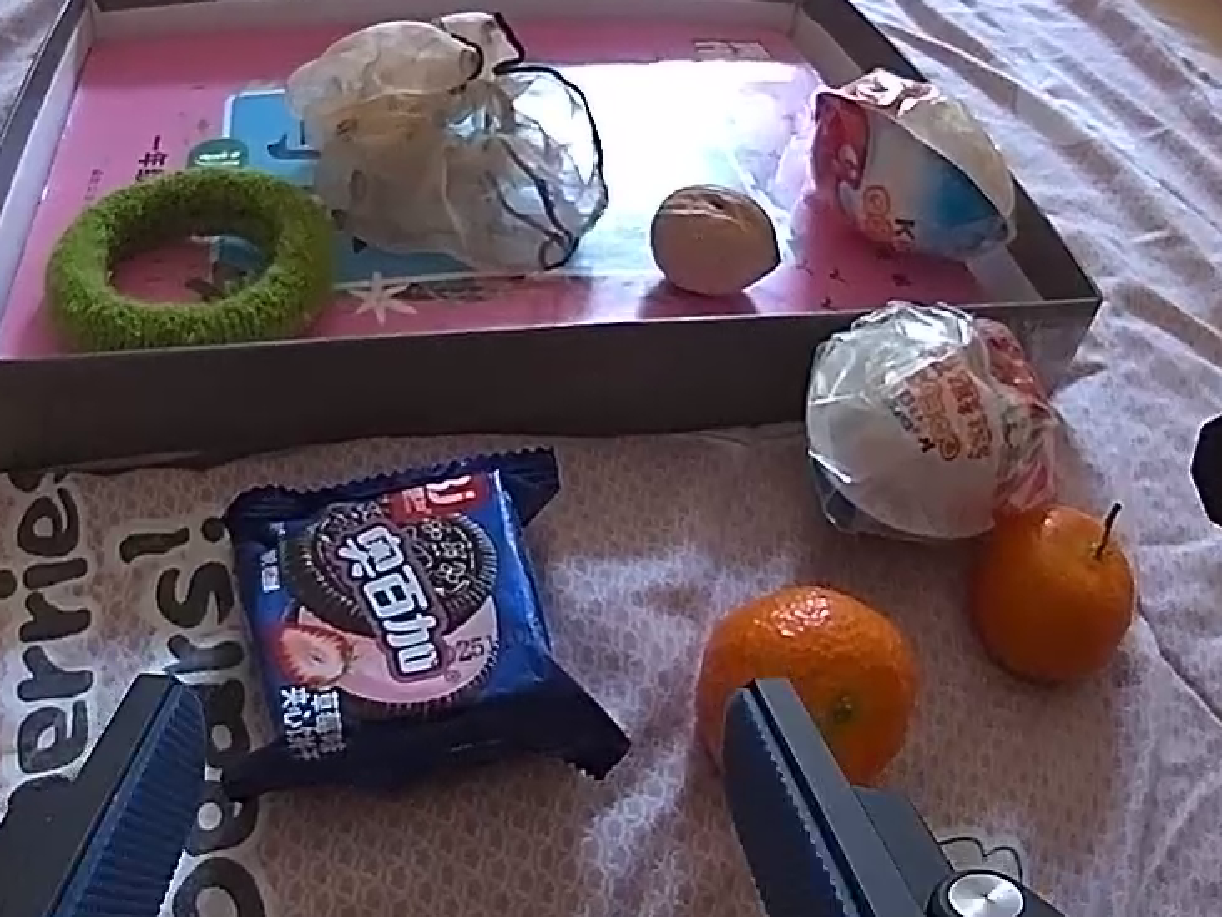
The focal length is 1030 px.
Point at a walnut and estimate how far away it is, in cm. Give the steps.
Pixel: (711, 239)
Edge pixels: (650, 241), (780, 241)
Apparent size = 780 - 650 = 130 px
Actual size ~ 3.5 cm
Distance from the camera = focal length * actual size / apparent size = 1030 * 3.5 / 130 = 27.7 cm
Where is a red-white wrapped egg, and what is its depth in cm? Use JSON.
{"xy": [934, 420], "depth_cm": 19.1}
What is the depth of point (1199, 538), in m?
0.23
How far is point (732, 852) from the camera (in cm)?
17.2
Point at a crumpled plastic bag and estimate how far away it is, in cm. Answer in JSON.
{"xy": [458, 136], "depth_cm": 27.4}
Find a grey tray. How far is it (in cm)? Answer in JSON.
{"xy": [491, 406], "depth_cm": 23.4}
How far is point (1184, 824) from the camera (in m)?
0.17
